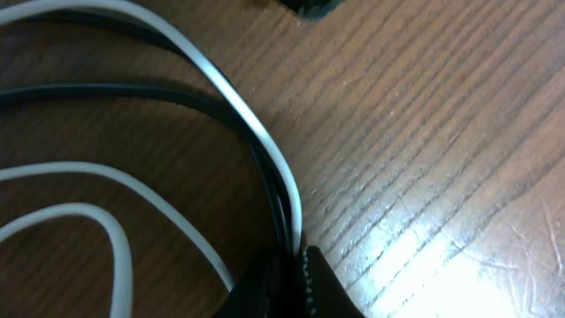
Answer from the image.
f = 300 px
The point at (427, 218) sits 0.10 m from the camera.
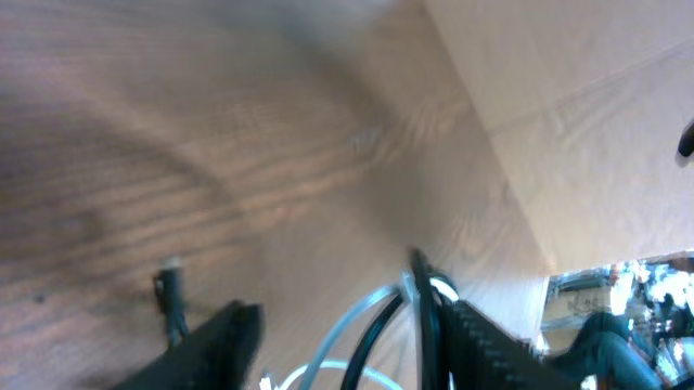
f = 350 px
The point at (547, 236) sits 0.88 m from the camera.
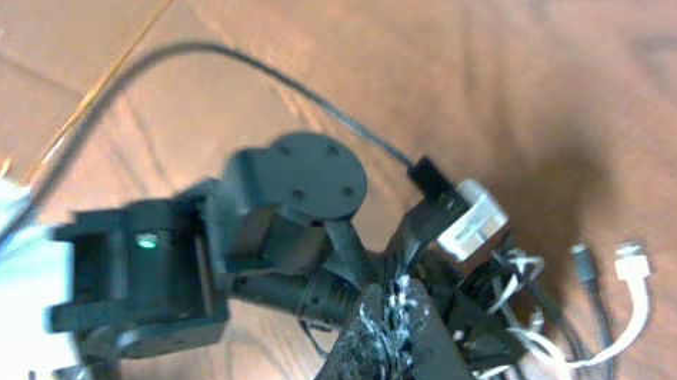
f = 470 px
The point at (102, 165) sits 0.78 m from the camera.
